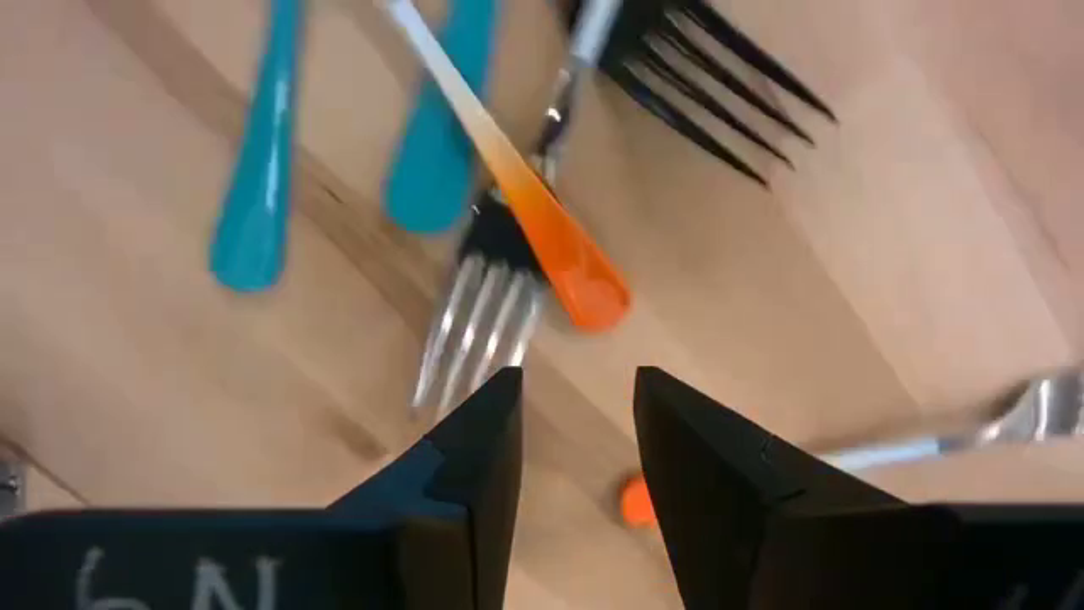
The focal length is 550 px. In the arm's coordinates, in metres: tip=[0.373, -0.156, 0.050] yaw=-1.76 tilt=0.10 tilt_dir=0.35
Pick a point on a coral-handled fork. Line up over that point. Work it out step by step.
Coral-handled fork: at (546, 246)
Spot straight below the gripper: (588, 327)
Gap right in the image ~ -0.012 m
Gap up in the image ~ 0.023 m
Image right, in the arm's axes = (cos(yaw), sin(yaw)) = (cos(-1.76), sin(-1.76)) = (-0.188, -0.982)
Image up, in the arm's axes = (-sin(yaw), cos(yaw)) = (0.982, -0.188)
Move = gap right * image right + gap up * image up = -0.012 * (-0.188, -0.982) + 0.023 * (0.982, -0.188) = (0.025, 0.007) m
Goal = tip + move = (0.373, -0.156) + (0.025, 0.007) = (0.398, -0.149) m
Length of the move = sqrt(0.025**2 + 0.007**2) = 0.026 m
Already lined up (within 0.02 m)? 0.026 >= 0.02, so no
